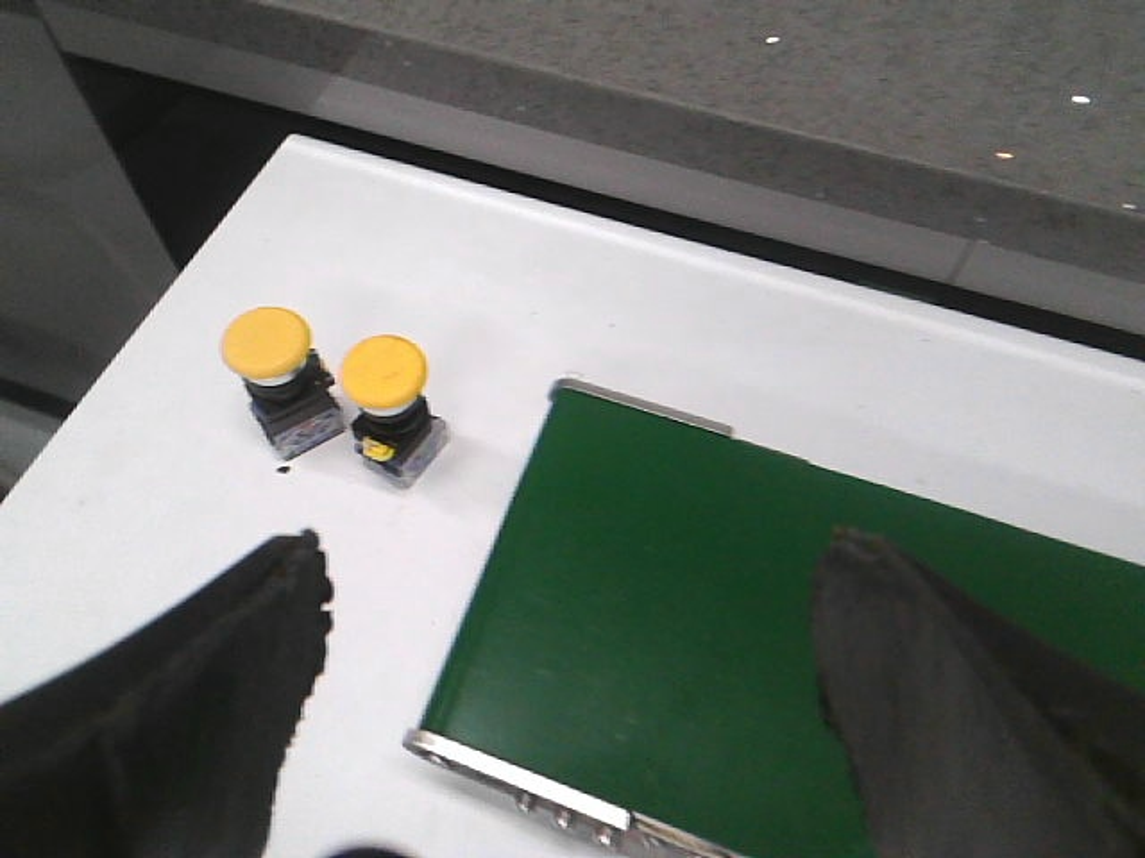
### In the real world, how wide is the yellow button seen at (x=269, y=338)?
Around 1.4 in.

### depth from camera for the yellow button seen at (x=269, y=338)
Around 15.1 in.

